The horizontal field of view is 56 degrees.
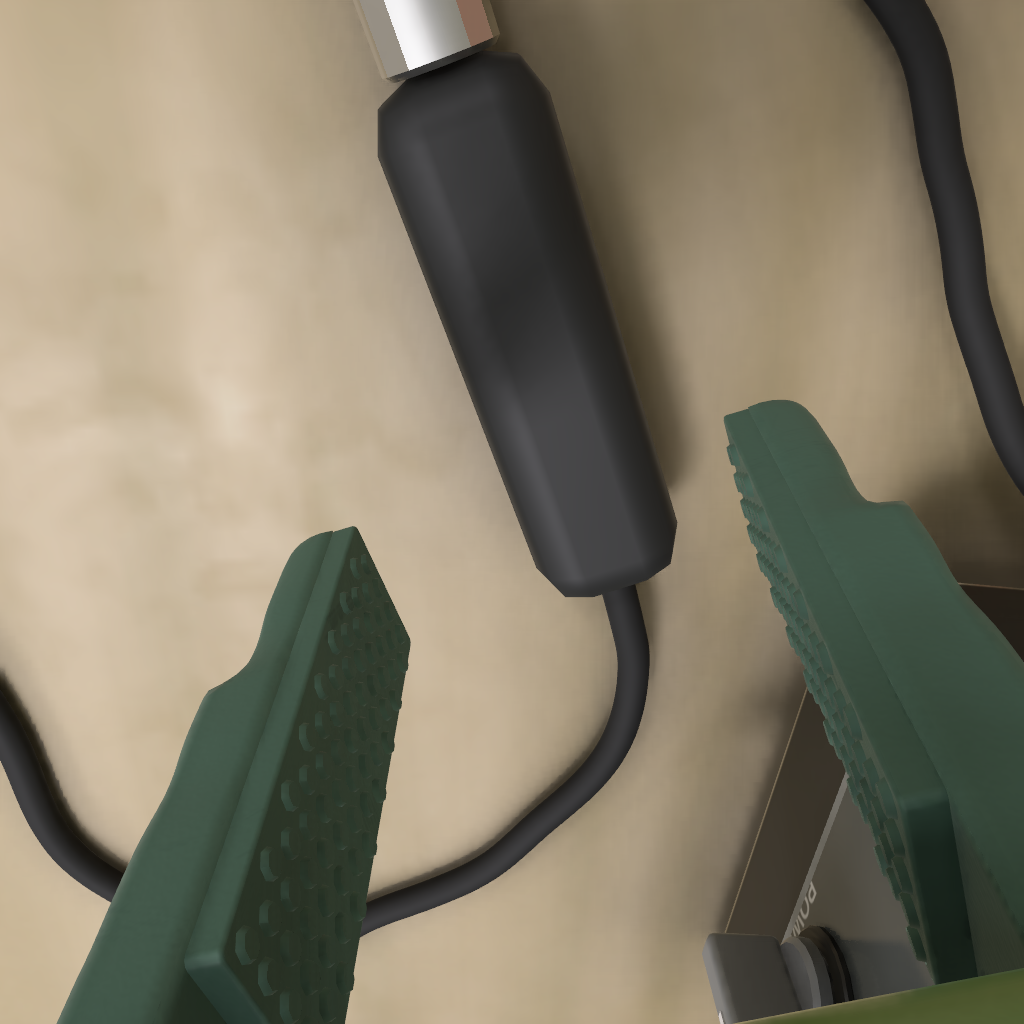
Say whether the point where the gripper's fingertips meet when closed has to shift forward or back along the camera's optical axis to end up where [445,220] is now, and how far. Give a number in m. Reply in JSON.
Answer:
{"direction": "forward", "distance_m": 0.021}

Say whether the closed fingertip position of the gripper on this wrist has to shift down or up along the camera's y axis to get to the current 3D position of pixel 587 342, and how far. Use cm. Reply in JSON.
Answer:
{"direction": "up", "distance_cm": 3.0}

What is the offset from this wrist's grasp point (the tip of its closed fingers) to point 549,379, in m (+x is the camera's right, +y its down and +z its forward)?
(0.001, -0.024, 0.034)

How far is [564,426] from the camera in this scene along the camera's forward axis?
7.29 inches

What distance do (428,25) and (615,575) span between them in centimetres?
10.9

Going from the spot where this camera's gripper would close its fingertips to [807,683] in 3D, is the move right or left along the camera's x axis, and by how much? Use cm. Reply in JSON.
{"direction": "right", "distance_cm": 2.6}

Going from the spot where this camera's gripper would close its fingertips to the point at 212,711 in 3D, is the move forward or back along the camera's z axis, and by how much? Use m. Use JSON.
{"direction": "back", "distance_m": 0.040}

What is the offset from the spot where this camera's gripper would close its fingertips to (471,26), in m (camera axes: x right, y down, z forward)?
(-0.013, -0.079, 0.014)

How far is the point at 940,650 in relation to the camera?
0.078m

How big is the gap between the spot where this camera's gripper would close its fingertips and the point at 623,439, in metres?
0.047

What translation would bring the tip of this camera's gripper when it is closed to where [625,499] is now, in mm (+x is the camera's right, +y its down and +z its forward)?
(16, -1, 47)

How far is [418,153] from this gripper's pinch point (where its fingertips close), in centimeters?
6.5

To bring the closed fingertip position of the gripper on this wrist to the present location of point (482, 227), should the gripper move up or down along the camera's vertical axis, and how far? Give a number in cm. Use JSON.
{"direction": "up", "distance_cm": 4.8}

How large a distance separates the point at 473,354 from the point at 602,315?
2.5cm

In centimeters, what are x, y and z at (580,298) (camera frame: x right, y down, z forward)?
(1.2, -3.9, 17.6)

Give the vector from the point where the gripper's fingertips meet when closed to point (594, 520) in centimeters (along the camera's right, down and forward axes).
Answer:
(1.0, 0.3, 4.9)

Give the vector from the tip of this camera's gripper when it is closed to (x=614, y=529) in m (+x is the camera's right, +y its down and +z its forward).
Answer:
(0.014, 0.005, 0.050)

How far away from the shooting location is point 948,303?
200 mm

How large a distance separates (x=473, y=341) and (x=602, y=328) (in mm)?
24

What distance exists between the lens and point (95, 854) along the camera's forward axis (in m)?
0.270
